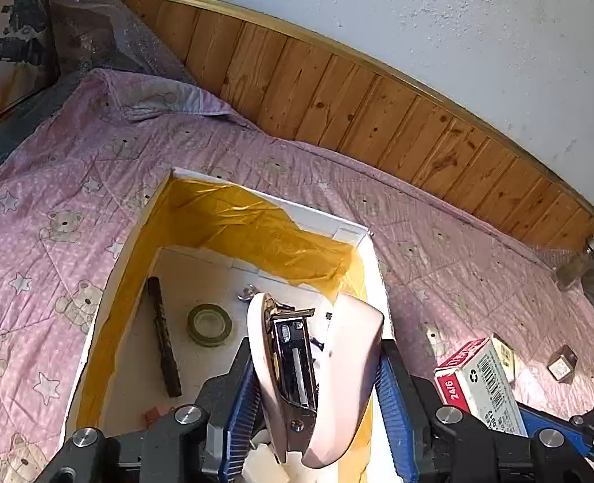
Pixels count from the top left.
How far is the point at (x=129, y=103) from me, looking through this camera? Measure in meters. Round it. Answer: Around 0.55 meters.
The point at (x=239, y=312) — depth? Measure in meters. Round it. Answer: Around 0.39 meters.
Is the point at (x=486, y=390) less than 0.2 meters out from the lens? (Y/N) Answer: Y.
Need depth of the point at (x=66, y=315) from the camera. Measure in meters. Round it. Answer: Around 0.30 meters.
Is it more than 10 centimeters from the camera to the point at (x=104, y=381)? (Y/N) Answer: Y.
